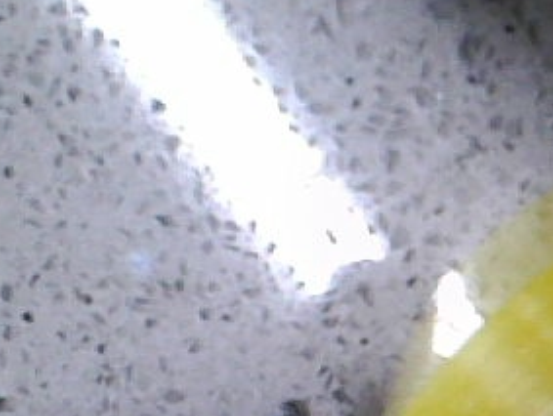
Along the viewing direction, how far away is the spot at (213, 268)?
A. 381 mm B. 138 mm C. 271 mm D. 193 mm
B
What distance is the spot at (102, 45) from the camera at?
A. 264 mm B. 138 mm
B
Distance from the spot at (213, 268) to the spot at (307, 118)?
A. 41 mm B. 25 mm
B
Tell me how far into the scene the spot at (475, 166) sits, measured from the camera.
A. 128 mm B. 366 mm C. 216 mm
A
